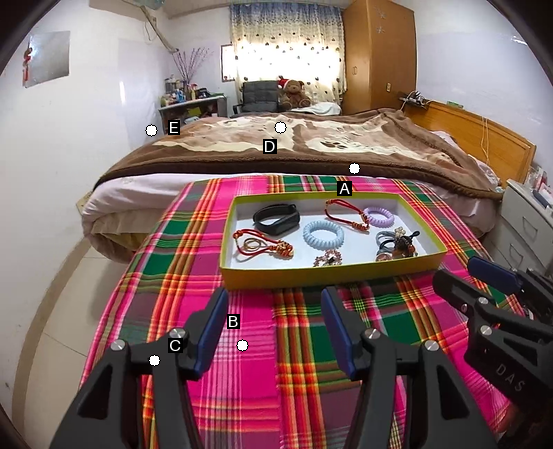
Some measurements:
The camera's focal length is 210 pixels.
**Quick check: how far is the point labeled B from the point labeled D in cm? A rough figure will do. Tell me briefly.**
Somewhere around 125 cm.

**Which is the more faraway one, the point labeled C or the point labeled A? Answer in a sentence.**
That's the point labeled A.

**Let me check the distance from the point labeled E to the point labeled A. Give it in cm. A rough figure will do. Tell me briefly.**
Somewhere around 216 cm.

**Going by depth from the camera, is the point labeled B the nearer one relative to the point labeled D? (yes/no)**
Yes

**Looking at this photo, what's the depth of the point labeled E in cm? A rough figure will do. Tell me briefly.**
177 cm.

